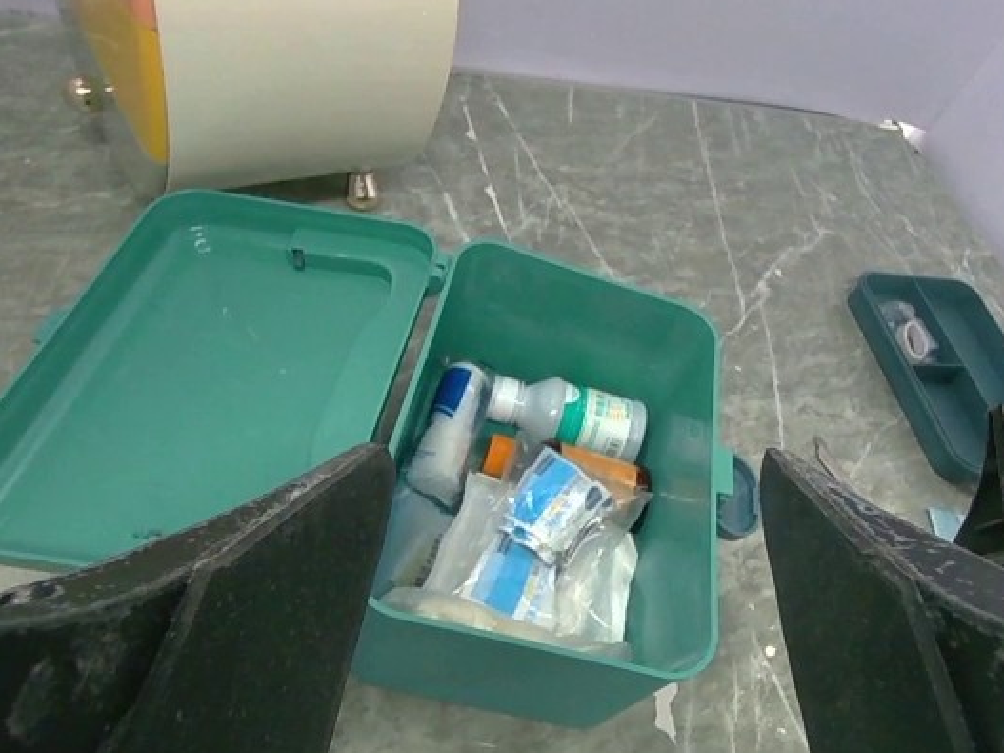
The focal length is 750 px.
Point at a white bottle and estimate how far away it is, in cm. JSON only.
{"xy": [553, 408], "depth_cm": 46.2}
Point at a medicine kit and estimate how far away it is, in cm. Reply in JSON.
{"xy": [227, 357], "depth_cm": 36.6}
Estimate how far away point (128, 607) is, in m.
0.07
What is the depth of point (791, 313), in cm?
67.0
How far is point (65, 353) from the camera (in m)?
0.34
